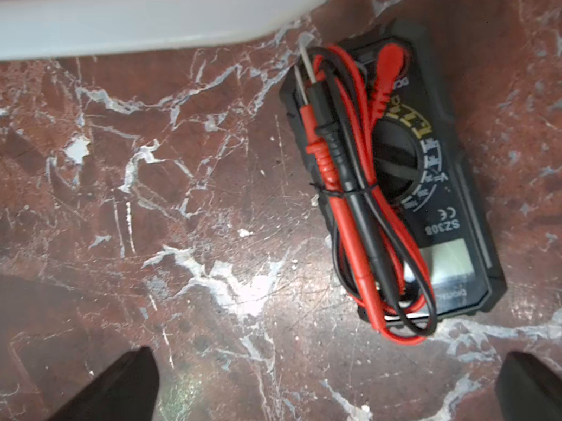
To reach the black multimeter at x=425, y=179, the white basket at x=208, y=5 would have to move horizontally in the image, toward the right.
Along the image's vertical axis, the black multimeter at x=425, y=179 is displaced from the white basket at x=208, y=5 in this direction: down.
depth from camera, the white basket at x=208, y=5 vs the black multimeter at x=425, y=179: closer
